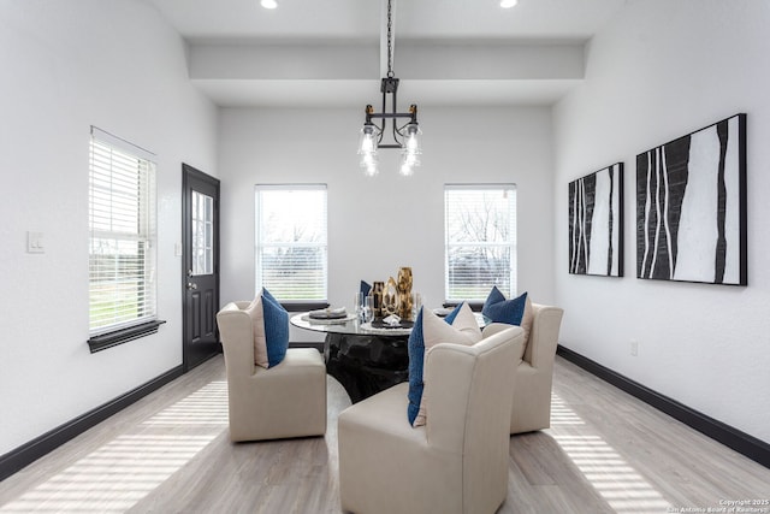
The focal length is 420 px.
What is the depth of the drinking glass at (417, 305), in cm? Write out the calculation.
Edges: (416, 291), (413, 322)
True span ≈ 21.4 cm
Span in the image = √((416 − 413)² + (322 − 291)²) = 31 px
Distance = focal length × true span / span in the image = 420 × 21.4 / 31 = 289.9 cm
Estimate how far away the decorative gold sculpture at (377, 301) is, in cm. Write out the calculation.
Edges: (378, 281), (377, 320)
True span ≈ 26.4 cm
Span in the image = √((378 − 377)² + (320 − 281)²) = 39 px
Distance = focal length × true span / span in the image = 420 × 26.4 / 39 = 284.3 cm
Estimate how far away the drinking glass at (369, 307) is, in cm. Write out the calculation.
Edges: (368, 295), (369, 322)
True span ≈ 17.7 cm
Span in the image = √((369 − 368)² + (322 − 295)²) = 27 px
Distance = focal length × true span / span in the image = 420 × 17.7 / 27 = 275.3 cm
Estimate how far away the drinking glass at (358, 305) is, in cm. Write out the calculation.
Edges: (357, 292), (359, 323)
True span ≈ 21.9 cm
Span in the image = √((359 − 357)² + (323 − 292)²) = 31 px
Distance = focal length × true span / span in the image = 420 × 21.9 / 31 = 296.7 cm
